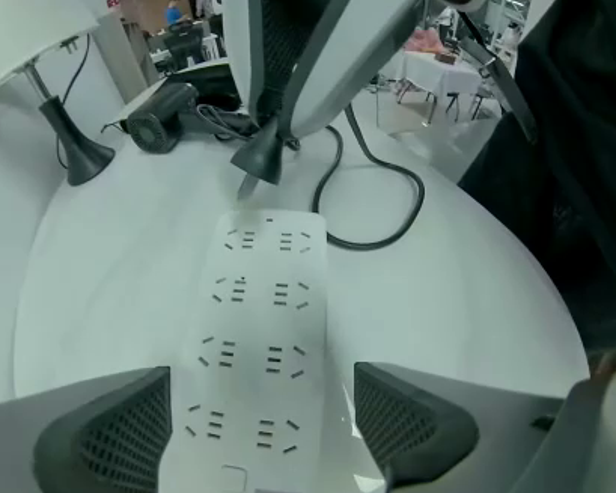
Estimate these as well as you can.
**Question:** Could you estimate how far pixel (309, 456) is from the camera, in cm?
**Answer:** Somewhere near 9.7 centimeters.

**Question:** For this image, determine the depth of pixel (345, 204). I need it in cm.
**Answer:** 23.2 centimeters, roughly.

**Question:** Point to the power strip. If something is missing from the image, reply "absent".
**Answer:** (255, 312)

